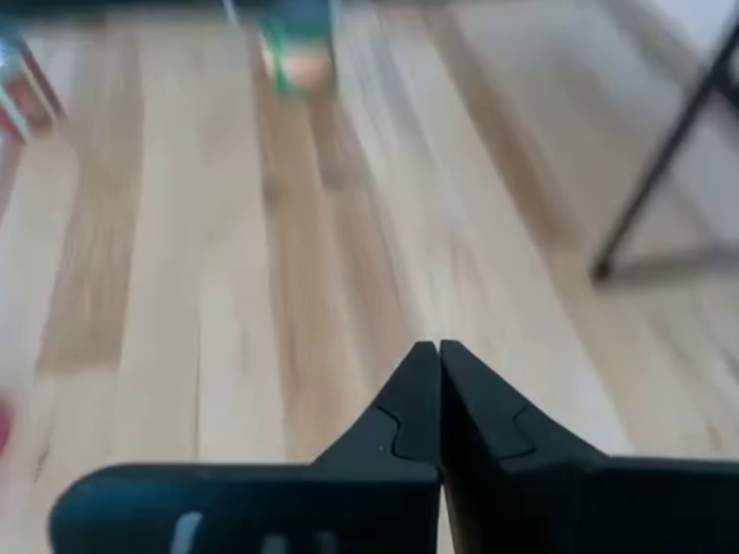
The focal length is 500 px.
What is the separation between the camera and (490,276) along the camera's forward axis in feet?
1.04

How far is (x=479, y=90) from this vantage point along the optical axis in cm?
43.1

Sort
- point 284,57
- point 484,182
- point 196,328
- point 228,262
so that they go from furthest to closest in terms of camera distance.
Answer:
point 284,57, point 484,182, point 228,262, point 196,328

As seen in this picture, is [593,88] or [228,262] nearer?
[228,262]

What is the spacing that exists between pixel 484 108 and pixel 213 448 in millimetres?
333

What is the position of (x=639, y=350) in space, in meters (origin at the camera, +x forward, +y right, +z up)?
(0.284, 0.159, -0.043)

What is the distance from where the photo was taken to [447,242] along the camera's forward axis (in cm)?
33.3

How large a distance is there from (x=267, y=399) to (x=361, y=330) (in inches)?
2.63

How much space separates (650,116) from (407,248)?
0.26 m

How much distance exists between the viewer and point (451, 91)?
0.43 metres

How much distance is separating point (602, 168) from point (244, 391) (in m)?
0.31

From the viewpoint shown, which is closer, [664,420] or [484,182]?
[664,420]

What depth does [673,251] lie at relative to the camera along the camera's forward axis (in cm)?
32.8

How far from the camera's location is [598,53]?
1.525 feet

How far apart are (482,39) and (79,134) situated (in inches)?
14.61

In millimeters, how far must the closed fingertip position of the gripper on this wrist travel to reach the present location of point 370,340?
184

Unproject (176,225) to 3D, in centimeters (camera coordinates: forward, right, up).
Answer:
(34.3, -13.3, 3.6)

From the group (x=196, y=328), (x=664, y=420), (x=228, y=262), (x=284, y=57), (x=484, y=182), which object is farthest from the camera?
(x=284, y=57)

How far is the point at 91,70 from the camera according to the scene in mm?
448

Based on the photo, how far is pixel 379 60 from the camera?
1.497 ft

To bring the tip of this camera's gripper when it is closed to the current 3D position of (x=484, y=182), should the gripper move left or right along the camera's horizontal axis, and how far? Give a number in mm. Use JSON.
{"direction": "right", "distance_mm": 72}

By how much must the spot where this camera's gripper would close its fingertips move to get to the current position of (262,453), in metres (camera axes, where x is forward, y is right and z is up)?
(0.146, -0.069, -0.072)

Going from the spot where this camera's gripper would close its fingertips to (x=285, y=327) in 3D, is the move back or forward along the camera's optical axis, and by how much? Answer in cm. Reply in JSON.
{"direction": "forward", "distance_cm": 18.8}

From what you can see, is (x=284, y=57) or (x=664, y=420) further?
(x=284, y=57)

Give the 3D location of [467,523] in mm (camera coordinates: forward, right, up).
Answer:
(73, 15, -37)

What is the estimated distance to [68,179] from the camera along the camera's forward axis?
0.37 m

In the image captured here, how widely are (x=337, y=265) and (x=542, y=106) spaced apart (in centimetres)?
23.7
